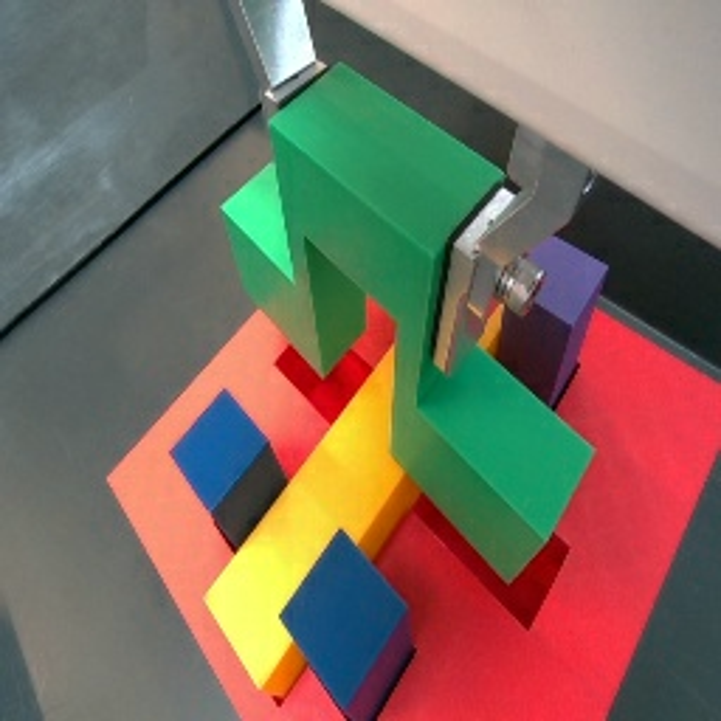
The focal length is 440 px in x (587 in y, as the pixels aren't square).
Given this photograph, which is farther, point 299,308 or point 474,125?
point 474,125

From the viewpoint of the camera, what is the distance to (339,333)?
0.20 metres

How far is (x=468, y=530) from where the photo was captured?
170 millimetres

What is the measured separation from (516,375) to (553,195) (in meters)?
0.14

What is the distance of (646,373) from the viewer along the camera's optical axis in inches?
8.61

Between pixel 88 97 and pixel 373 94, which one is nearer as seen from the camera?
pixel 373 94

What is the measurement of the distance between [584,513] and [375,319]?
0.429 ft

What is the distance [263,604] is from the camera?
16.9cm

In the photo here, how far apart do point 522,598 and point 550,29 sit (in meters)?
0.21

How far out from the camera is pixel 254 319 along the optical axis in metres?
0.28

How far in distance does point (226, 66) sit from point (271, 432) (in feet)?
1.16

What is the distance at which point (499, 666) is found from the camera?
174 millimetres

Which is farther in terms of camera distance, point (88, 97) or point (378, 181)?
point (88, 97)

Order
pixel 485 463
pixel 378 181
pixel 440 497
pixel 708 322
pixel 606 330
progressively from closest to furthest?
pixel 378 181 → pixel 485 463 → pixel 440 497 → pixel 606 330 → pixel 708 322

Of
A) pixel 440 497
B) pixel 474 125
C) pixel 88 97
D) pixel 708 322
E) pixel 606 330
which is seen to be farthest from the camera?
pixel 88 97

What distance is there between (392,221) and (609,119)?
5.5 cm

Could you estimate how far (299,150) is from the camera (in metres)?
0.12

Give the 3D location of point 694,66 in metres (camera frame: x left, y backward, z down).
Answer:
(-0.042, -0.054, -0.027)

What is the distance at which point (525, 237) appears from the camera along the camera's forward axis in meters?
0.10

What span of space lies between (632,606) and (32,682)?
31.3 cm

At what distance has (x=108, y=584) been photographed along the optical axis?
270mm

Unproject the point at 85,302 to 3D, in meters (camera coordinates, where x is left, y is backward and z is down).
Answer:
(0.234, -0.384, -0.038)

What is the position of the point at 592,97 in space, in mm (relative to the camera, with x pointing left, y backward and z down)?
(-35, -64, -29)
